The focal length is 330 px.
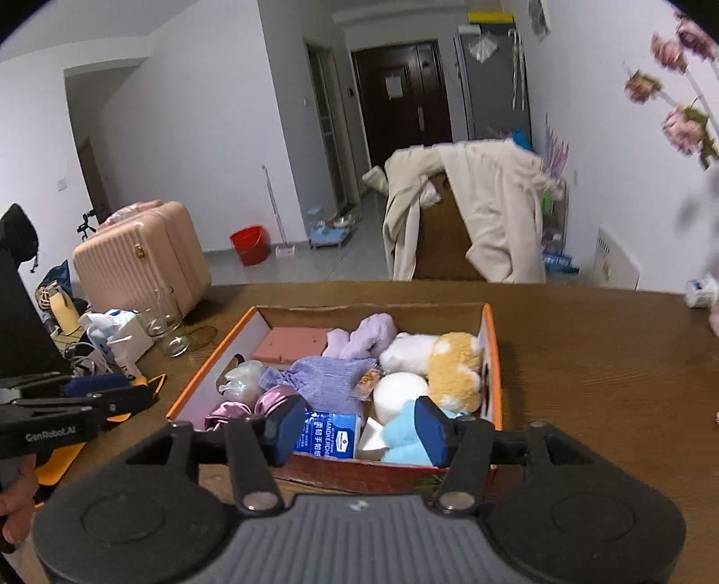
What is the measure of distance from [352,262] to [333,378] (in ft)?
7.487

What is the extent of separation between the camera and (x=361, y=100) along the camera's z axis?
12.446ft

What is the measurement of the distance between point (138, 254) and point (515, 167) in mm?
976

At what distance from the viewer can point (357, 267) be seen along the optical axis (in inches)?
97.61

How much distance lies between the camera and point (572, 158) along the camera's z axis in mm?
1338

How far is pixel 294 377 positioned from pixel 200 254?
0.438 meters

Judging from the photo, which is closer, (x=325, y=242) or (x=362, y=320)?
(x=362, y=320)

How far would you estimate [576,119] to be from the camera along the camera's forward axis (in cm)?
114.7

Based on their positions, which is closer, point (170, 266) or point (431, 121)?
point (170, 266)

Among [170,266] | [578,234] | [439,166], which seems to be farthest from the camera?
[578,234]

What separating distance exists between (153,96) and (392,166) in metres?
3.023

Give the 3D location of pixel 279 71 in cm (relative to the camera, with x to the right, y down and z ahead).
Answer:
(-68.0, -210.4, 213.8)

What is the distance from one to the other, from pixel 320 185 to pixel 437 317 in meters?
3.037

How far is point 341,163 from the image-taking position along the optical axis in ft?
12.074

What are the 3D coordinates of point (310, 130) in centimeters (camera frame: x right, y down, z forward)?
(-48.3, -185.3, 278.3)

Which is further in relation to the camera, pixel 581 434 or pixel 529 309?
pixel 529 309

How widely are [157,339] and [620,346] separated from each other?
763 mm

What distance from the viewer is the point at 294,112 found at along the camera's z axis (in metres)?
2.464

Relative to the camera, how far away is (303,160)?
2.694 metres

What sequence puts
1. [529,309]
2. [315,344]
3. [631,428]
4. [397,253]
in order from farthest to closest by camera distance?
[397,253]
[529,309]
[315,344]
[631,428]

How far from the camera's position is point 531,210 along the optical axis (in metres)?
0.857

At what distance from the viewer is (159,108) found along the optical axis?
7.592 feet

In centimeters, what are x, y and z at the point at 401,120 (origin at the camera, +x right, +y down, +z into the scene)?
(52.8, -271.4, 384.7)
